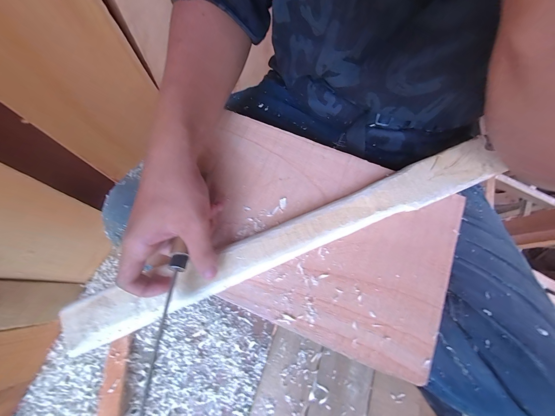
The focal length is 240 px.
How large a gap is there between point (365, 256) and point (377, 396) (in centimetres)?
30.6

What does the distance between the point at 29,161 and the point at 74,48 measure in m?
0.140

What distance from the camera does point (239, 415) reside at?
0.376 metres

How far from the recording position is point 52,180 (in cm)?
30.2

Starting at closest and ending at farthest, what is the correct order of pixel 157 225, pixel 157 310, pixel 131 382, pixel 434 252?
pixel 157 225 < pixel 157 310 < pixel 434 252 < pixel 131 382

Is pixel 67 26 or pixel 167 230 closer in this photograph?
pixel 167 230

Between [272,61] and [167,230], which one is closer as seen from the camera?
[167,230]

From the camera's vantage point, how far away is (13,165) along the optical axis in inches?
10.27

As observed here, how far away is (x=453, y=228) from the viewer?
0.260 metres

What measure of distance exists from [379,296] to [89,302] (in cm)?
27.8

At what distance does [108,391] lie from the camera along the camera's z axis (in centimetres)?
34.7

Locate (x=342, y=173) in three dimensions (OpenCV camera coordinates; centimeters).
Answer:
(7.7, -4.0, 28.1)

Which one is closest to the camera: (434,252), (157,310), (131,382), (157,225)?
(157,225)

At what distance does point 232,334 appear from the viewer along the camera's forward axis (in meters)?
0.414

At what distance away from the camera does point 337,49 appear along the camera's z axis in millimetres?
225

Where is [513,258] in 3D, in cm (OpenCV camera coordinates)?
(26.9, 5.8, 27.1)

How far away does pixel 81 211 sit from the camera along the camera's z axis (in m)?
0.350

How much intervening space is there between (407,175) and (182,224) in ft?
0.775

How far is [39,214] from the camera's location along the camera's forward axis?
0.973 feet

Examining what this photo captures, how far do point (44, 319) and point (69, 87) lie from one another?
0.331m

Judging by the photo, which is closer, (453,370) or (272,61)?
(453,370)

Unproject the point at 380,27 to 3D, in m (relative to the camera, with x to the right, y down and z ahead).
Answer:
(0.083, -0.147, 0.192)

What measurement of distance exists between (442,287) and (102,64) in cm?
48.4
